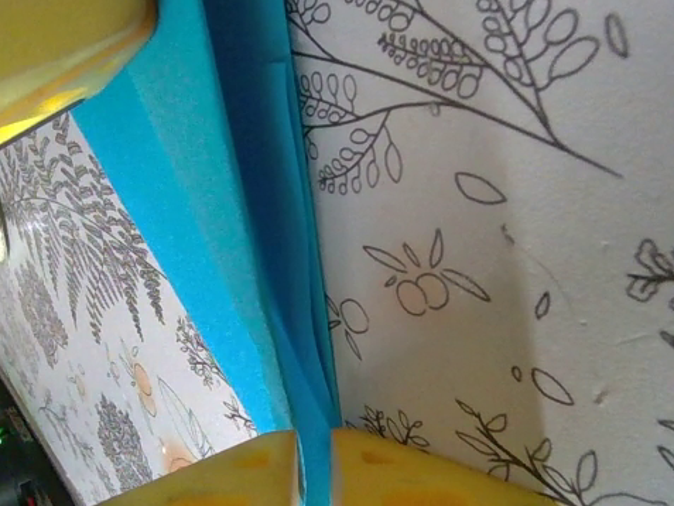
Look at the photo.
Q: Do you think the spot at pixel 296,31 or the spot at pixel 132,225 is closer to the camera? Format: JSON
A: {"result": "spot at pixel 296,31"}
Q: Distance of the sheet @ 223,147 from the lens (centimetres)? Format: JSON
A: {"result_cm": 8.0}
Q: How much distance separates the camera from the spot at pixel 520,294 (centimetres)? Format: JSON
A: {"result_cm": 6.3}
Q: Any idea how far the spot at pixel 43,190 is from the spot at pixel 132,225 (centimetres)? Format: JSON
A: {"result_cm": 7.5}
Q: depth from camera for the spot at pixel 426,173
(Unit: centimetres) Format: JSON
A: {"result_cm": 6.8}
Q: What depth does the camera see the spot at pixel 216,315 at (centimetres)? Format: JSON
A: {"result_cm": 11.2}
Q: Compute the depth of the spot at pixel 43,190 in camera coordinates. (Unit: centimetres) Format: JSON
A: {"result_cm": 19.0}
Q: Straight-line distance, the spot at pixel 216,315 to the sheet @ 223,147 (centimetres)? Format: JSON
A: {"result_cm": 4.4}
